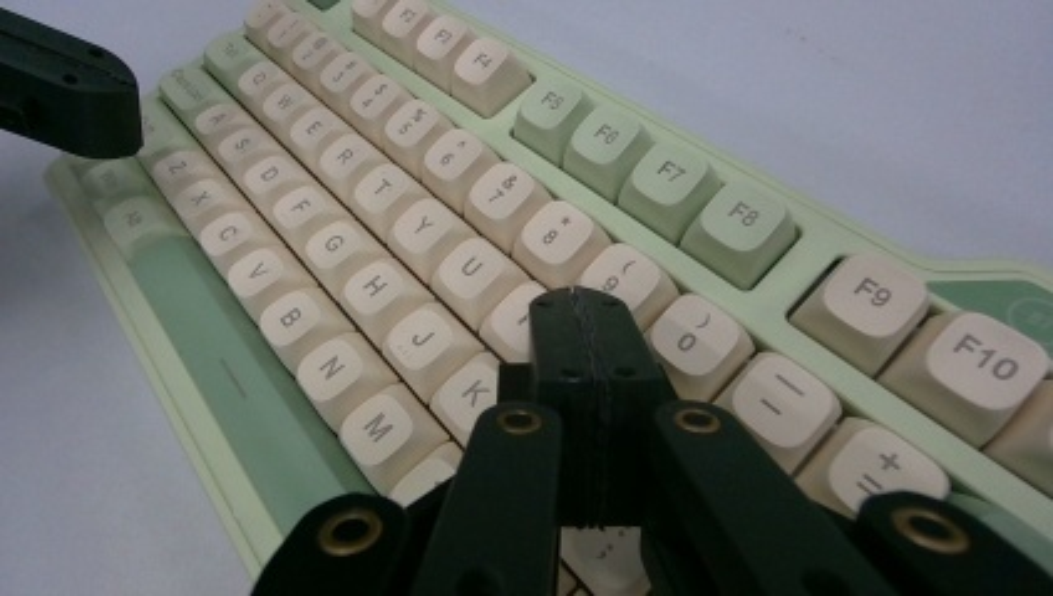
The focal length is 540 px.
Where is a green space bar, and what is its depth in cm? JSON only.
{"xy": [294, 460], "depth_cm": 11.1}
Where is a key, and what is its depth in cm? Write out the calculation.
Pixel: (967, 371)
Opposite edges: (935, 416), (997, 324)
Size in the image = √((997 − 935)² + (416 − 324)²) = 111 px
Physical size ≈ 1.8 cm
Depth = focal length × physical size / size in the image = 540 × 1.8 / 111 = 8.8 cm
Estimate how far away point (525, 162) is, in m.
0.142
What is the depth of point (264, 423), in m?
0.116
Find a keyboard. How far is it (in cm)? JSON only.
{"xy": [386, 180], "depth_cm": 14.4}
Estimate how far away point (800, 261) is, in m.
0.114
